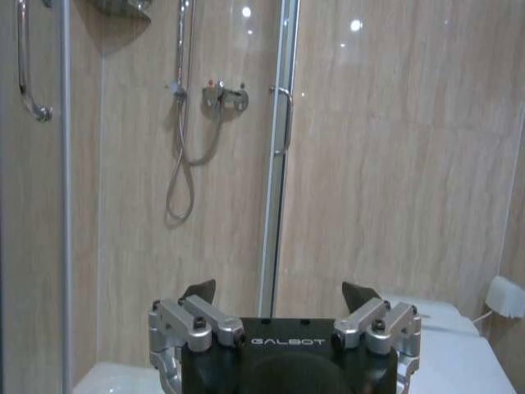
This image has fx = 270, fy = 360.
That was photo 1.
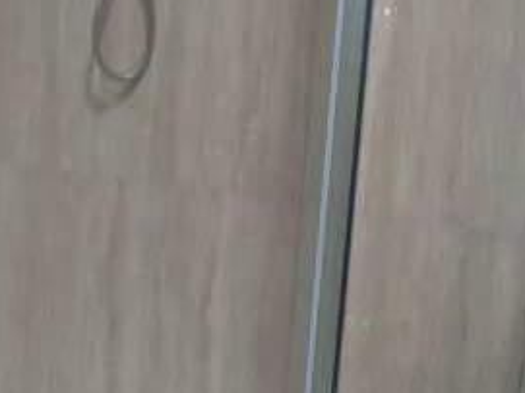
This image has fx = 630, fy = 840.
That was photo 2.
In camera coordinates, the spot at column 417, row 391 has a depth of 1.29 m.
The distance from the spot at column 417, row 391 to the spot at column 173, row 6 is 0.77 m.
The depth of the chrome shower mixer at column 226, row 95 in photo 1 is 1.19 m.
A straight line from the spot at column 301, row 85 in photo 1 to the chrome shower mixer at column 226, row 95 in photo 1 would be 0.35 m long.
